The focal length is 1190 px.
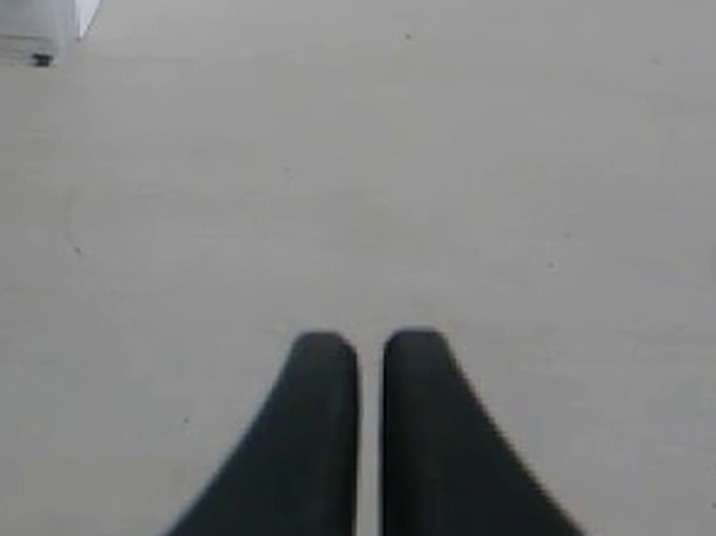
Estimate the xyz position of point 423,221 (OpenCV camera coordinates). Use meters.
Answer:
(0.022, -0.016, 0.407)

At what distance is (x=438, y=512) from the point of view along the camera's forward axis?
0.282 ft

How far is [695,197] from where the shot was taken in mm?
419

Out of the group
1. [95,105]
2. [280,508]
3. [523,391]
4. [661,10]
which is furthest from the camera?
[661,10]

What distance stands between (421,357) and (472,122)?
345mm

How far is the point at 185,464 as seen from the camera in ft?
1.094

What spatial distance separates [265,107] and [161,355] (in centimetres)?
12.8

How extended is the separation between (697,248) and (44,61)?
0.260m

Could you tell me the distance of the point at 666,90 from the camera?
46.5cm

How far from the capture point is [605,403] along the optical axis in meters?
0.350

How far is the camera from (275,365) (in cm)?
35.9

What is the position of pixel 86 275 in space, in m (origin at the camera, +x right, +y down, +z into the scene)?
(-0.086, 0.002, 0.386)

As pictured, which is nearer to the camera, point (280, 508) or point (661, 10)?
point (280, 508)

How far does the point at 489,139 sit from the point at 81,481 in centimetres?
19.4

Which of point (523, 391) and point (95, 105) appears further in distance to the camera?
point (95, 105)

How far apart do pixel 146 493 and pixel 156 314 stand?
6.4 centimetres

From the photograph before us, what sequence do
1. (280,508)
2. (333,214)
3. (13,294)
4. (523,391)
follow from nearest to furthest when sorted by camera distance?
(280,508) → (523,391) → (13,294) → (333,214)

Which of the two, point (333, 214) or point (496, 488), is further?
point (333, 214)

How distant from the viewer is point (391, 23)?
1.639ft

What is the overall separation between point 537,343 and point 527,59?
15.7 centimetres

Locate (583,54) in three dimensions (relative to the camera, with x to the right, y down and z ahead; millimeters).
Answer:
(93, -88, 485)

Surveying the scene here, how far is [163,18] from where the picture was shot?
49.9cm

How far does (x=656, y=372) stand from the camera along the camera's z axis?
1.177 feet
